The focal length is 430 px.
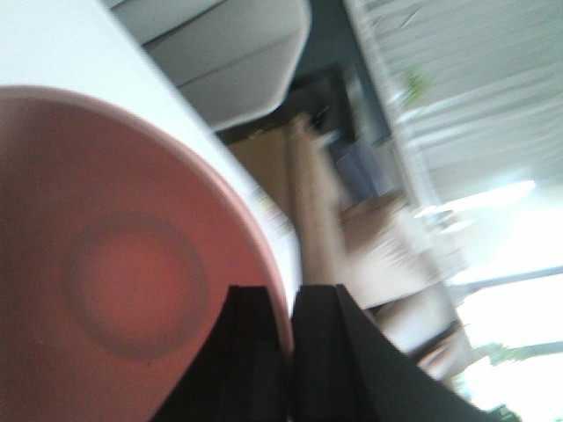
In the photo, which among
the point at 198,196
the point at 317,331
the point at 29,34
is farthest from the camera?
the point at 29,34

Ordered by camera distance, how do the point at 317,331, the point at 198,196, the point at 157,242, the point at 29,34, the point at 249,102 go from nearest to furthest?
the point at 317,331, the point at 198,196, the point at 157,242, the point at 29,34, the point at 249,102

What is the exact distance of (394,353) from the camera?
8.7 centimetres

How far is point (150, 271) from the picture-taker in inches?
6.58

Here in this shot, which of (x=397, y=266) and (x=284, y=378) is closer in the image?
(x=284, y=378)

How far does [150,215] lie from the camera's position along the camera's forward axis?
0.529 ft

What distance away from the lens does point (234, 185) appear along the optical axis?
0.713 m

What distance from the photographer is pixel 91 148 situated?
139mm

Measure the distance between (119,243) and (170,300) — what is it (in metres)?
0.029

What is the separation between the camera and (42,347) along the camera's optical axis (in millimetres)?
159

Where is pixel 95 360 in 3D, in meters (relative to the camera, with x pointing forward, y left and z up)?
(0.164, 0.069, -0.060)

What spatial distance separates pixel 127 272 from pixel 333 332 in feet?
0.328

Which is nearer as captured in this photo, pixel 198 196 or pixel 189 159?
pixel 189 159

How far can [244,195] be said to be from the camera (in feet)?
2.414

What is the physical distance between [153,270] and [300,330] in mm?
87

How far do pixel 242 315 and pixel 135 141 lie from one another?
65 mm

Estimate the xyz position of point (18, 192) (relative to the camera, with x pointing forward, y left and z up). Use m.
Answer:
(0.147, 0.088, 0.003)

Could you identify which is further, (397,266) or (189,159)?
(397,266)

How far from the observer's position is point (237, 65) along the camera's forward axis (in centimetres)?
102.7

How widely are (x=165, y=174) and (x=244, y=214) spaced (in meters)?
0.045

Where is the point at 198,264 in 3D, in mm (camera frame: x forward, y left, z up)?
(163, 30, -24)

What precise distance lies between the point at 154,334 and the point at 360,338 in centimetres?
10.4

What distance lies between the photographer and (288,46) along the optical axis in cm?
102.4
